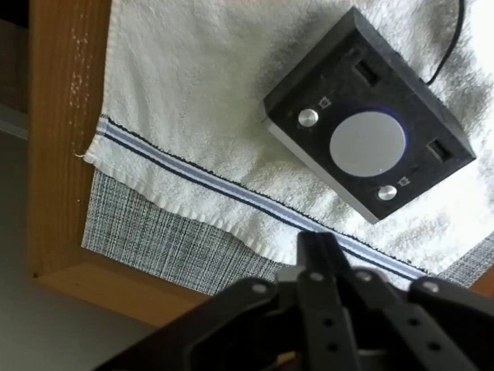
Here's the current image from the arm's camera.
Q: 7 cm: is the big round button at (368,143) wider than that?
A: nope
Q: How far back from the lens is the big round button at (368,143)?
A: 21.8 cm
